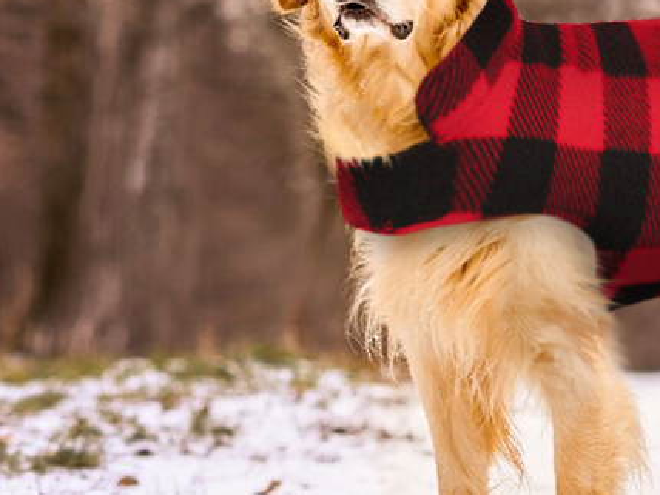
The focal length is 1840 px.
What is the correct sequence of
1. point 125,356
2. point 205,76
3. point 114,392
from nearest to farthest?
1. point 114,392
2. point 125,356
3. point 205,76

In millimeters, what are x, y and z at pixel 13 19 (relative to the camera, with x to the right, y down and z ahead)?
(-3118, -2263, 18545)

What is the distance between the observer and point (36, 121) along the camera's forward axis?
79.3 ft

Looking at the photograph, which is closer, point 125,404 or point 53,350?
point 125,404

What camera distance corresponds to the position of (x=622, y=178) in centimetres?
496

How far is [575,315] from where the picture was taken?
4860 mm

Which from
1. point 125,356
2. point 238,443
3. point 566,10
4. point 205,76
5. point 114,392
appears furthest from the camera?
point 205,76

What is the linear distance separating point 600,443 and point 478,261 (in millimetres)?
584

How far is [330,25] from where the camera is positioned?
494 centimetres

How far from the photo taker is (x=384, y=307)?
16.5 ft

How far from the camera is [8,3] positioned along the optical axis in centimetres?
1917

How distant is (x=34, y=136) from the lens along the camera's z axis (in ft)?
80.7

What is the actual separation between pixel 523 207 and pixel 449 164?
0.23m

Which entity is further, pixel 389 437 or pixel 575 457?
pixel 389 437

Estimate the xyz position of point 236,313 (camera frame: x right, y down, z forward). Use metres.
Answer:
(-1.51, 1.08, 30.40)

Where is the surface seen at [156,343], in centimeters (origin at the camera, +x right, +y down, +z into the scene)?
(-193, 107, 2101)

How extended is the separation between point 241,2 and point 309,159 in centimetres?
170

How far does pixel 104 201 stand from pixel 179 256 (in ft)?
48.6

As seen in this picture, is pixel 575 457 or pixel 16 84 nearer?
pixel 575 457

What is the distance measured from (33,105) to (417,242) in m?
20.7

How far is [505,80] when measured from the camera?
15.9 ft

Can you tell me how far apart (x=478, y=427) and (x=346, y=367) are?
232 inches

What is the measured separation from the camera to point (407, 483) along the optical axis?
24.1ft
